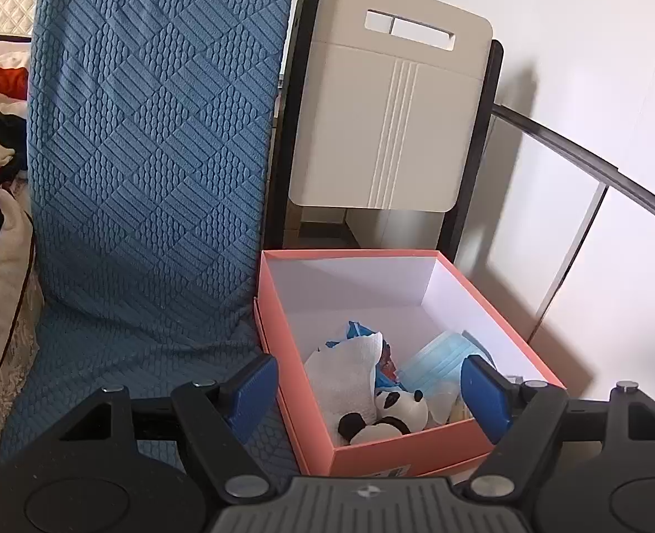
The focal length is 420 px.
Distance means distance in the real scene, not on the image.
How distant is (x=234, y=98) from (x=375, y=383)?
1.319 feet

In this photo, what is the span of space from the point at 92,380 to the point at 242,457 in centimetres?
50.8

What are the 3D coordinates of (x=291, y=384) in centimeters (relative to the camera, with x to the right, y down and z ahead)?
(-4.1, 12.9, 44.4)

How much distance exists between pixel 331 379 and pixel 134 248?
339 mm

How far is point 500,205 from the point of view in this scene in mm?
771

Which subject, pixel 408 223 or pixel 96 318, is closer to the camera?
pixel 96 318

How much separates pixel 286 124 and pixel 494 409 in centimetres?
50.0

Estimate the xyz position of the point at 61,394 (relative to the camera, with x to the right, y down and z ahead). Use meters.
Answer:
(-0.345, 0.159, 0.435)

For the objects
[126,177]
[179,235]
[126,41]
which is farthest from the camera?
[179,235]

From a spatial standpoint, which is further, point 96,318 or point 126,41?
point 96,318

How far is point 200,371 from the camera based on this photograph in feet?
1.738

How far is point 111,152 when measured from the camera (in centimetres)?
49.4

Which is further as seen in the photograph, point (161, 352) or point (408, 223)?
point (408, 223)

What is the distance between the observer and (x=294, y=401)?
0.431 meters

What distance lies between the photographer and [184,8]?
1.417 feet

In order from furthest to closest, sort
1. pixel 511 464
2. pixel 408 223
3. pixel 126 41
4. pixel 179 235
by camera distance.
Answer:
pixel 408 223 > pixel 179 235 > pixel 126 41 > pixel 511 464

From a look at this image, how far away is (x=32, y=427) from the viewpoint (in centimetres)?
38.1

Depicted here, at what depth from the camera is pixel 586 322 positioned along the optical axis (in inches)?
21.88

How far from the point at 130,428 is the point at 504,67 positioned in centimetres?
92.2

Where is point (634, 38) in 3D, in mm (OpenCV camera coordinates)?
(457, -356, 435)

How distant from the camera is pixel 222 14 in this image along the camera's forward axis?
1.469ft

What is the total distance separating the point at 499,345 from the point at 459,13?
19.95 inches

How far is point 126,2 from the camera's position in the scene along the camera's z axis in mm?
407
